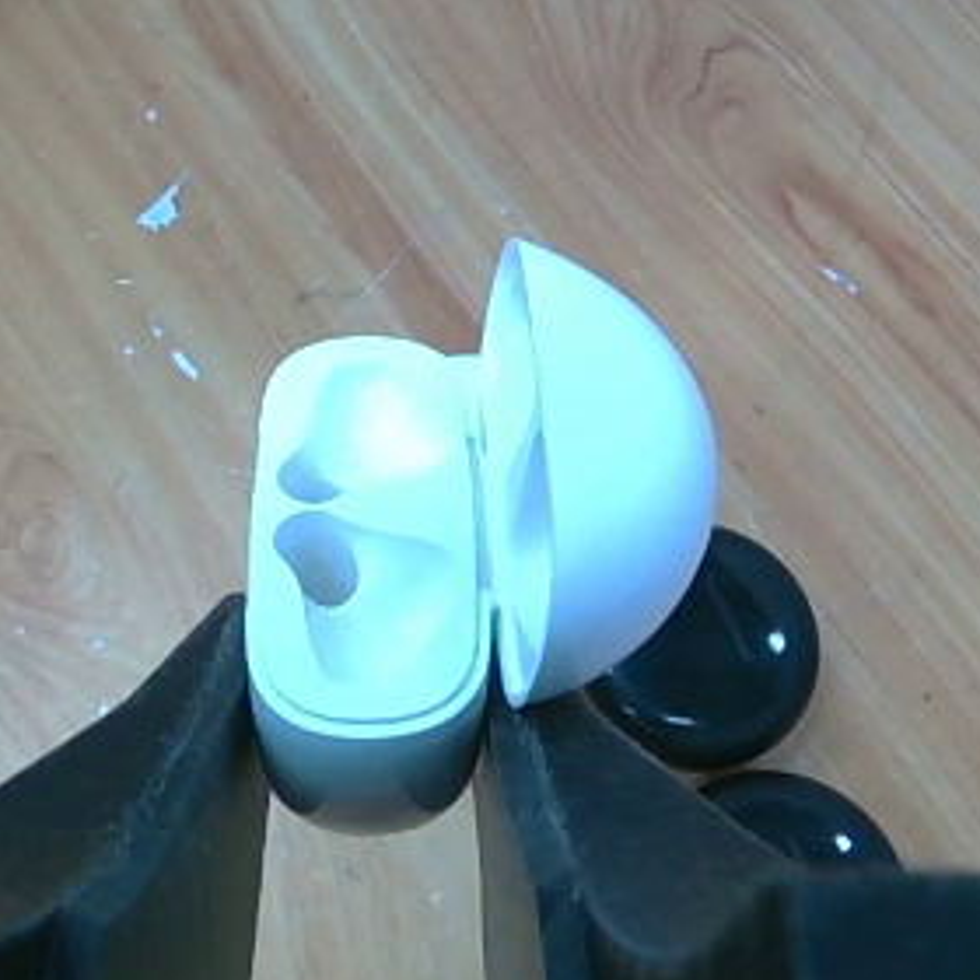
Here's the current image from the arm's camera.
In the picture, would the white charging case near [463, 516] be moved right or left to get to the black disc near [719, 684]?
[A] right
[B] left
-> [A]
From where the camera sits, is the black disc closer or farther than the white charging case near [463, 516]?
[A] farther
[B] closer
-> [A]
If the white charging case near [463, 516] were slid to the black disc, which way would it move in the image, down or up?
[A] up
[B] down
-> [B]
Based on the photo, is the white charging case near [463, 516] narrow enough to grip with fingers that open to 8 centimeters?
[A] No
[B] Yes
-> [B]
